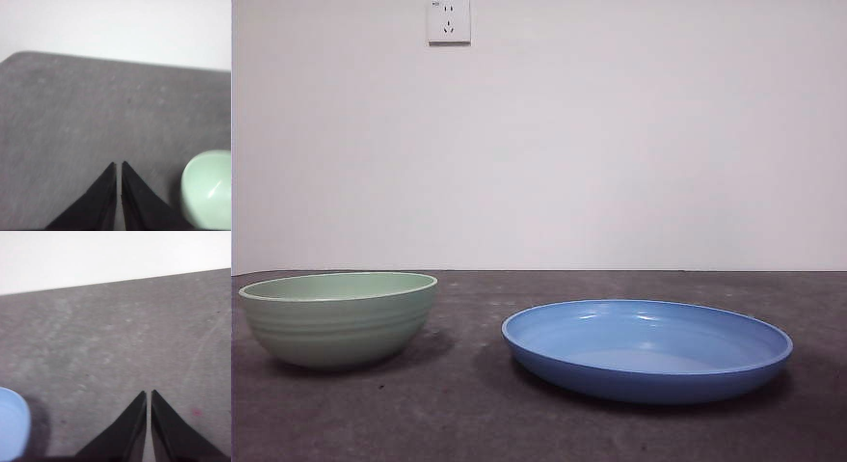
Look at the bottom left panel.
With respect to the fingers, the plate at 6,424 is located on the left.
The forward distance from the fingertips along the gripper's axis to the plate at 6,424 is 10.9 cm.
